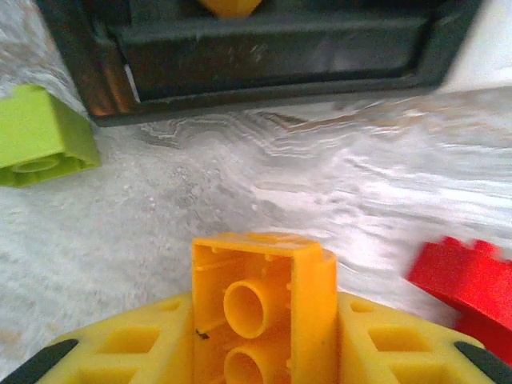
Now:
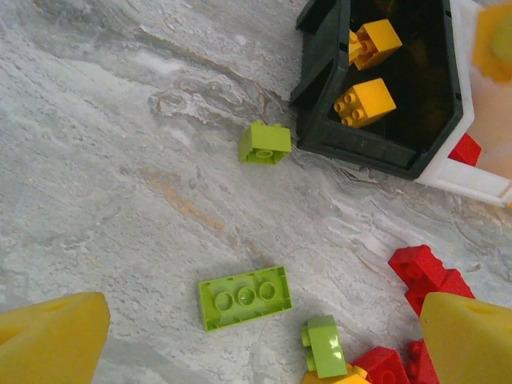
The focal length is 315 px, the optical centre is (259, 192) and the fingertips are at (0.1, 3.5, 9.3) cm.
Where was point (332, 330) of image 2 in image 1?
out of view
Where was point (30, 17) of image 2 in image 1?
out of view
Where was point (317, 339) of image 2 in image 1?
out of view
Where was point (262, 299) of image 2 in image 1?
out of view
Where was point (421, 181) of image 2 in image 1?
[454, 88]
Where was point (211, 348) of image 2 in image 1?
out of view
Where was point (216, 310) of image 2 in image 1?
out of view
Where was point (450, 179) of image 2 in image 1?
out of view
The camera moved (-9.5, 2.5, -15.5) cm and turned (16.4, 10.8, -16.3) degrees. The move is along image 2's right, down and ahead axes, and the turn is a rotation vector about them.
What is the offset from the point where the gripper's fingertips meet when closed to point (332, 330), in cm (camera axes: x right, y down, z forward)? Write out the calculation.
Same point in image 1: out of view, so can't triangulate
Depth ≈ 20.8 cm
Right of the camera = (x − centre x) × depth ÷ focal length = (332 − 259) × 20.8 ÷ 315 = 4.8 cm
Down from the camera = (y − centre y) × depth ÷ focal length = (330 − 192) × 20.8 ÷ 315 = 9.1 cm
From the fingertips = (right, down, depth) − fingertips = (4.8, 9.1, 20.8) − (0.1, 3.5, 9.3) = (4.7, 5.6, 11.5) cm
Between the fingers? no
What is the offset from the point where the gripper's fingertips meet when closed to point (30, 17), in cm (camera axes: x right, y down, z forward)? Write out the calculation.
Same point in image 1: out of view, so can't triangulate
Depth ≈ 22.1 cm
Right of the camera ≈ -16.3 cm
Down from the camera ≈ -12.5 cm
From the fingertips = (right, down, depth) − fingertips = (-16.3, -12.5, 22.1) − (0.1, 3.5, 9.3) = (-16.4, -16.0, 12.8) cm
Between the fingers? no
